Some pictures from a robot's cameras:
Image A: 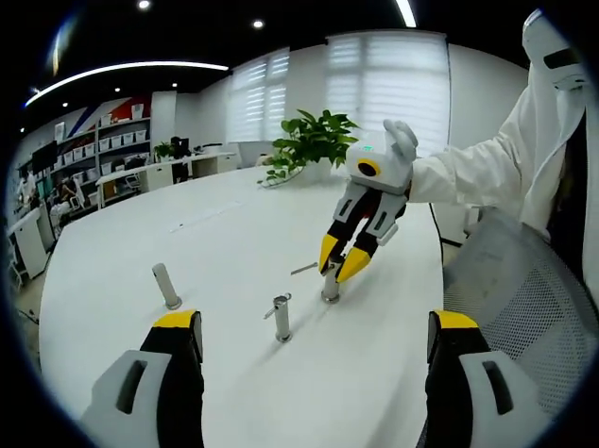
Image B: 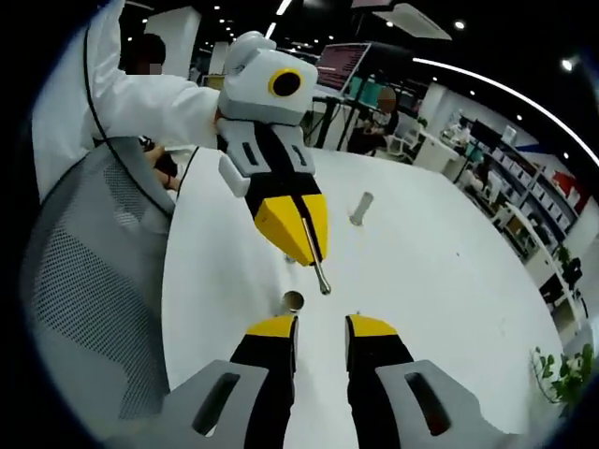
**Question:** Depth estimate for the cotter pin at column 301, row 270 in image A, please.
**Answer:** 32.2 centimetres

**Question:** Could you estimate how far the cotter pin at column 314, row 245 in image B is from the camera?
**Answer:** 12.7 centimetres

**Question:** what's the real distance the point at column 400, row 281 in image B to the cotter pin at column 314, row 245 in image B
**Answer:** 23.0 centimetres

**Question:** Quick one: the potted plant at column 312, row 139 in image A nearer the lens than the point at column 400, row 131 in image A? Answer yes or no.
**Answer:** no

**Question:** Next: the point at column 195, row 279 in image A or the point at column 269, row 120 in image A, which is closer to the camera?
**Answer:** the point at column 195, row 279 in image A

